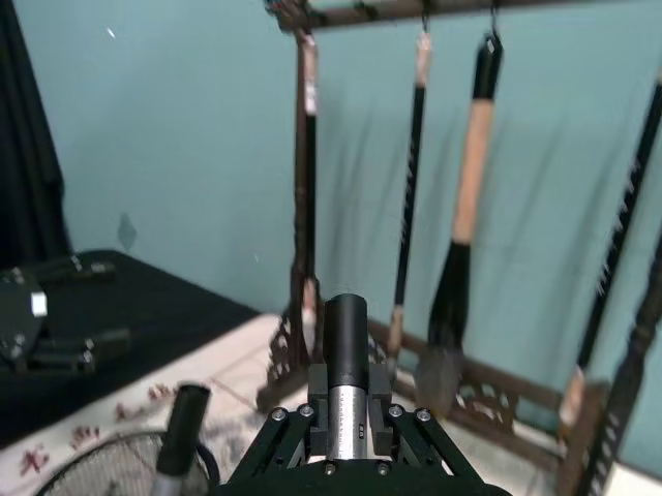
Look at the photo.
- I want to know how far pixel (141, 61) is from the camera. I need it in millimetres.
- Its depth is about 529mm.
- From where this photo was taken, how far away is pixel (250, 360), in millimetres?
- It's about 392mm away.
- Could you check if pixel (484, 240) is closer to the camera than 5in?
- no
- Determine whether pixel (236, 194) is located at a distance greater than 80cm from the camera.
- no
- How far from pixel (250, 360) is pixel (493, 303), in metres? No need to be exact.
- It comes to 0.23m.
